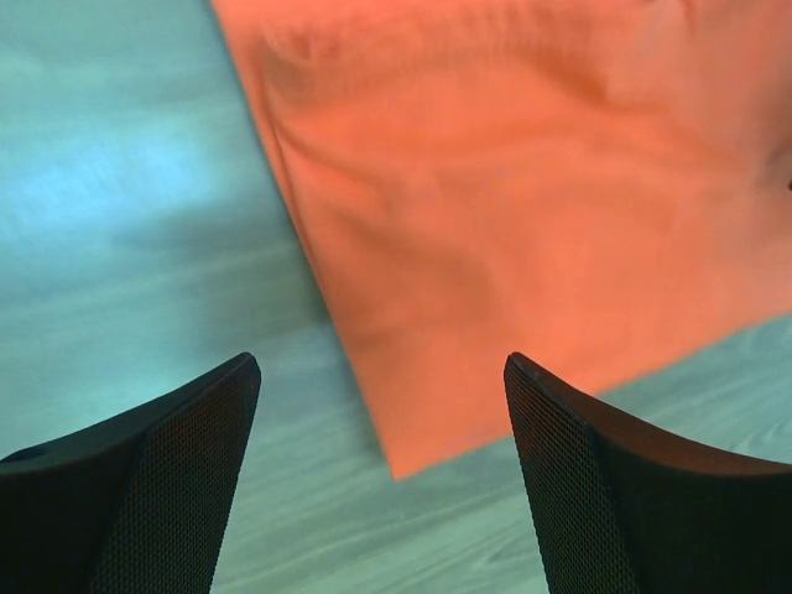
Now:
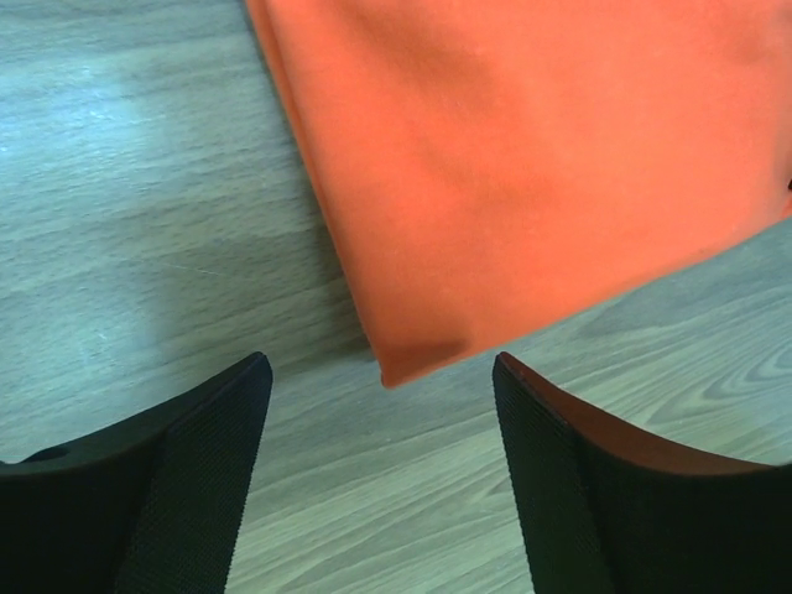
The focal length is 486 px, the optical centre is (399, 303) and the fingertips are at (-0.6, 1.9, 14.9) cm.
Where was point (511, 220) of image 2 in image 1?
[483, 357]
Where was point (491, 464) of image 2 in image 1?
[490, 536]
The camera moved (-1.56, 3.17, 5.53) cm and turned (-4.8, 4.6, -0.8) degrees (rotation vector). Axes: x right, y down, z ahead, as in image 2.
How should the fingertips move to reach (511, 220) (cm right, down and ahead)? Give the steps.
In image 1: (483, 357)
Lens distortion: small
Without the rotation = (483, 357) rotated by (4.8, -4.6, 0.8) degrees = (442, 317)
Shift in y = 317 − 220 = 97 px
Pixels from centre = 317 − 303 = 14 px
Depth = (focal length × move down − pixels from centre × move ahead) / shift = (486 × 3.17 − 14 × 5.53) / 97 = (1540.62 − 77.42) / 97 = 1463.2 / 97 = 15.1 cm
Right of the camera = (x − centre x) × depth / focal length = (511 − 399) × 15.1 / 486 = 3.5 cm
Down from the camera = (y − centre y) × depth / focal length = (220 − 303) × 15.1 / 486 = -2.6 cm
From the fingertips = (right, down, depth) − fingertips = (3.5, -2.6, 15.1) − (-0.6, 1.9, 14.9) = (4.1, -4.5, 0.2) cm
Between the fingers? no
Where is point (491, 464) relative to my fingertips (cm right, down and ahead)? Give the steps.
In image 1: (490, 536)
Lens distortion: small
Without the rotation = (490, 536) rotated by (4.8, -4.6, 0.8) degrees = (445, 486)
Shift in x = 445 − 491 = -46 px
Pixels from centre = 445 − 399 = 46 px
Depth = (focal length × move right − pixels from centre × move ahead) / shift = (486 × (-1.56) − 46 × 5.53) / (-46) = (-758.16 − 254.38) / (-46) = -1012.54 / (-46) = 22.0 cm
Right of the camera = (x − centre x) × depth / focal length = (491 − 399) × 22.0 / 486 = 4.2 cm
Down from the camera = (y − centre y) × depth / focal length = (464 − 303) × 22.0 / 486 = 7.3 cm
From the fingertips = (right, down, depth) − fingertips = (4.2, 7.3, 22.0) − (-0.6, 1.9, 14.9) = (4.8, 5.4, 7.1) cm
Between the fingers? no
